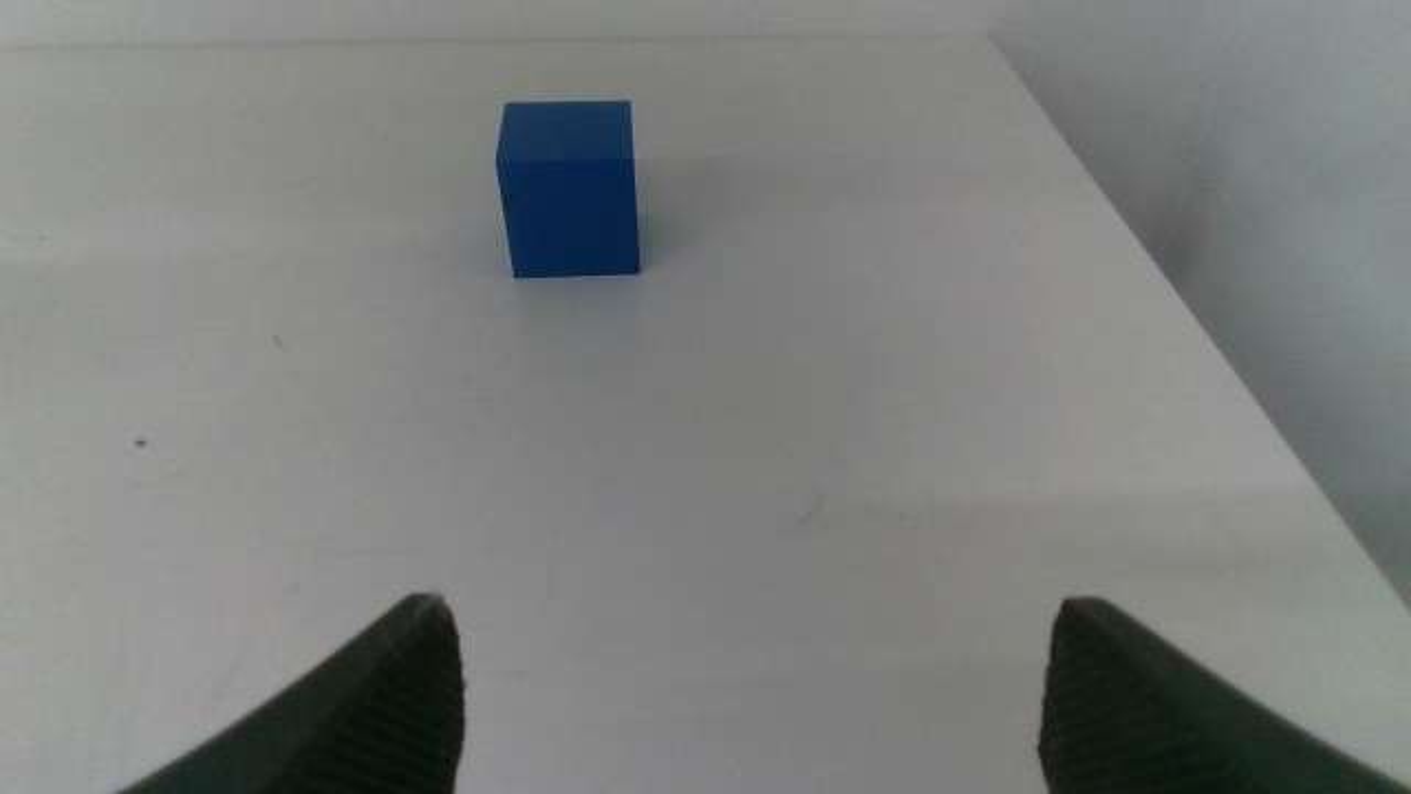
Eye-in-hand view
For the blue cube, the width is 4.9cm.
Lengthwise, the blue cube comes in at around 7.0cm.
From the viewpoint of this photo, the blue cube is 37.1cm away.
